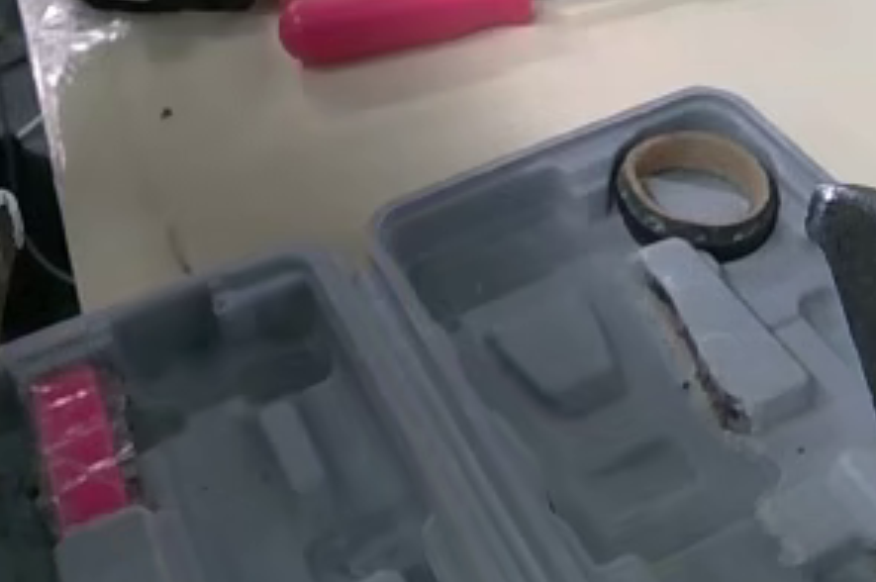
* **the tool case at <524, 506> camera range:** 24.7 centimetres
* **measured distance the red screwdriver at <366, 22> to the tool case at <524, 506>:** 19.0 centimetres
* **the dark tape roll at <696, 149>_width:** 4.3 centimetres
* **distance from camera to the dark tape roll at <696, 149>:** 32.5 centimetres
